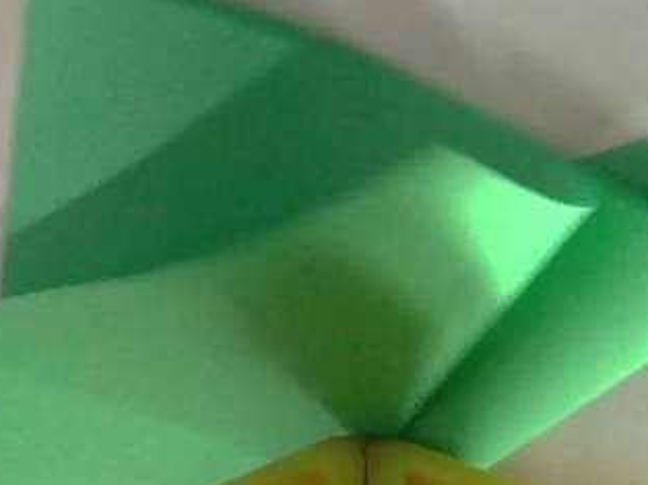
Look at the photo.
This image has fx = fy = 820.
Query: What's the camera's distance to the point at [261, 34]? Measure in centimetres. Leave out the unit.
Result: 8.4
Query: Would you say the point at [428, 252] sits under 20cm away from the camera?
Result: Yep
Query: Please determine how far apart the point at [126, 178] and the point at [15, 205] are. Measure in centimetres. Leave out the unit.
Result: 2.8
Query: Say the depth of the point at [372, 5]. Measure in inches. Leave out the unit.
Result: 3.2
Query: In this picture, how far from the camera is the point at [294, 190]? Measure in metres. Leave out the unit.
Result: 0.089
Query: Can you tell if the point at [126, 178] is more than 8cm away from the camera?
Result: Yep
